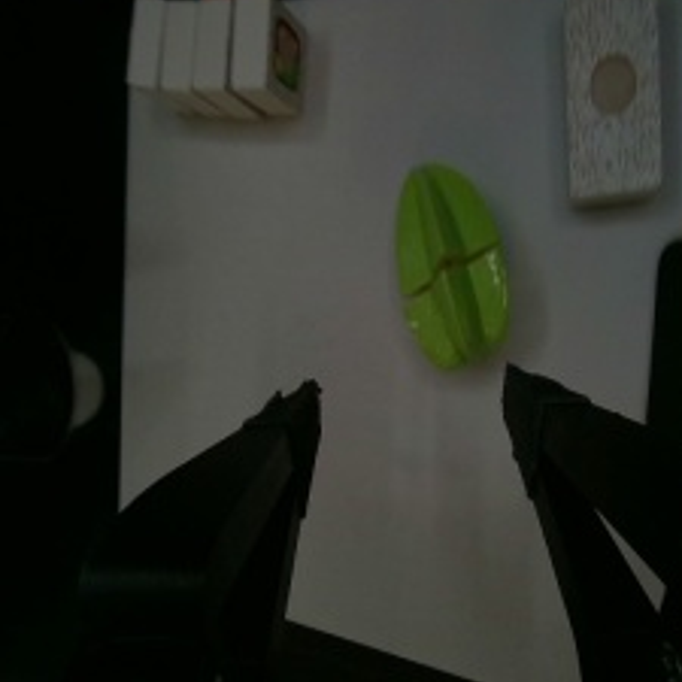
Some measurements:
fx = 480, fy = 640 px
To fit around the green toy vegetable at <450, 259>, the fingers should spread 44 millimeters.
